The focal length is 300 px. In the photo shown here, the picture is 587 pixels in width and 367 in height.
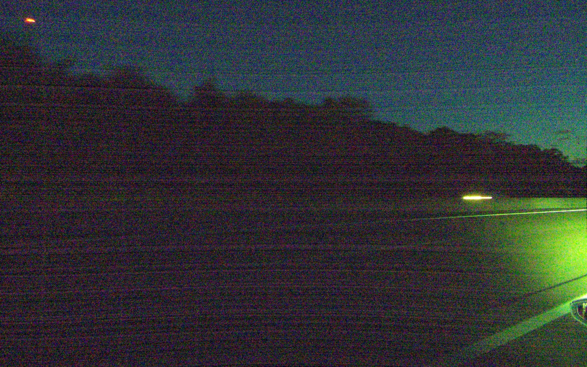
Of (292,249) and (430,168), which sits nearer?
(292,249)

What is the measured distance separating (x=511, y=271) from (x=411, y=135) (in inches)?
2522

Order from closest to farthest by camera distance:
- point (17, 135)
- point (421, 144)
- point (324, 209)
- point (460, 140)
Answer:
point (324, 209)
point (17, 135)
point (460, 140)
point (421, 144)

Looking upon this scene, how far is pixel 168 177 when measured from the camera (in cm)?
3140

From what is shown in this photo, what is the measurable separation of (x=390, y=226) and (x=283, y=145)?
87.6ft

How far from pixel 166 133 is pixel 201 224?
2632 cm

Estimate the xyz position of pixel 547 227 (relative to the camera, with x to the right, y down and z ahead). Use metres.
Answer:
(9.91, 1.59, 11.84)

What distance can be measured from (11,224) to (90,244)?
129 inches

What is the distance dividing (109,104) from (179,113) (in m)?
10.9

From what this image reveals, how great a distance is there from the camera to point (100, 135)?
27.7m

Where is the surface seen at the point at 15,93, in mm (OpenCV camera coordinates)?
(-24464, -7755, 26304)

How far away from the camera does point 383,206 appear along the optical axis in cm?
1535

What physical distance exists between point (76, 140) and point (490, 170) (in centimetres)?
7449

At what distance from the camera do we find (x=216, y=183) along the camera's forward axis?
3421cm

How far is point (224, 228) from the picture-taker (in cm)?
953

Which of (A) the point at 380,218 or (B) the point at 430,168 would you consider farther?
(B) the point at 430,168

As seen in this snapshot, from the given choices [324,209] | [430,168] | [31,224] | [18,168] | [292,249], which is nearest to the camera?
[292,249]

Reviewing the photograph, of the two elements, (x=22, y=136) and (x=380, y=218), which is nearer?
(x=380, y=218)

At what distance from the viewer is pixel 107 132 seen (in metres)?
30.0

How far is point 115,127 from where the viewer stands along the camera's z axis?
97.0 ft

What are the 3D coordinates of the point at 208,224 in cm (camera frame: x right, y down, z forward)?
(-307, 131, 1057)

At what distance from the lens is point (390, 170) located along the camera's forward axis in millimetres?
51338

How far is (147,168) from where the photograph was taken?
32235mm
